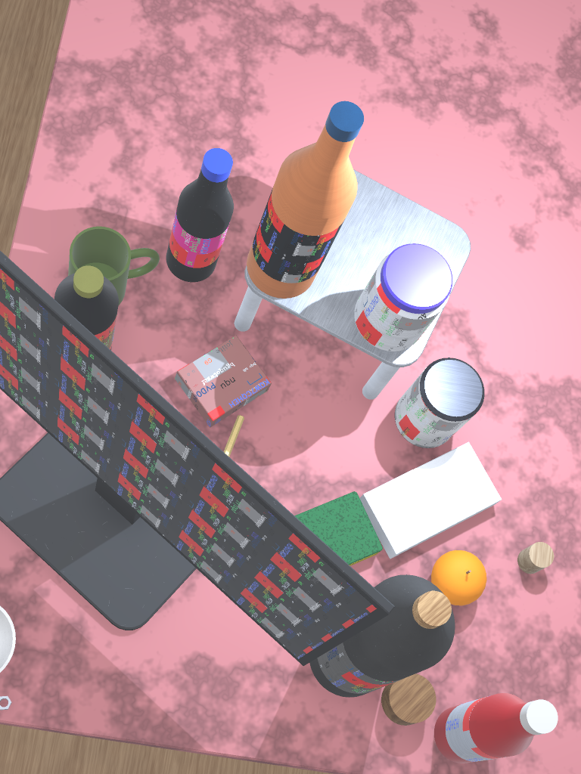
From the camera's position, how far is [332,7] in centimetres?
161.1

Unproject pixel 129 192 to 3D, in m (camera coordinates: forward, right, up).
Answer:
(1.464, -0.192, 0.233)

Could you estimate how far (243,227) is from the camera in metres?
1.48

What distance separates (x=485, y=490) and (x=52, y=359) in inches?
22.45

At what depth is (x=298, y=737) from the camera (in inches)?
50.73

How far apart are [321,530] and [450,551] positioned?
145 mm

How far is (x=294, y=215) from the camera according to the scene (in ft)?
3.75

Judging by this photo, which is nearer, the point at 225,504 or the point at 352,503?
the point at 225,504

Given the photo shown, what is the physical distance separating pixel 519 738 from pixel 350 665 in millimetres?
172

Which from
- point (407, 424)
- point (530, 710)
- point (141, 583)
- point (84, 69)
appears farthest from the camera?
point (84, 69)

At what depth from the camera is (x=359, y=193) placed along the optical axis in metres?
1.37

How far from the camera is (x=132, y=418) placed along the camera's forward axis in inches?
39.52

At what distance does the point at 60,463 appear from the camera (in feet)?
4.35

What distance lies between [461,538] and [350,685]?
24.5cm

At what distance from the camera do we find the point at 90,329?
49.84 inches

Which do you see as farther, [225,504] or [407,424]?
[407,424]

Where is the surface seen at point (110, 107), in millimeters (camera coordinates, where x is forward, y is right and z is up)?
(1497, -221, 342)

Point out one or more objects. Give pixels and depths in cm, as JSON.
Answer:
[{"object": "cylinder", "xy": [408, 700], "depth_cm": 129.1}]
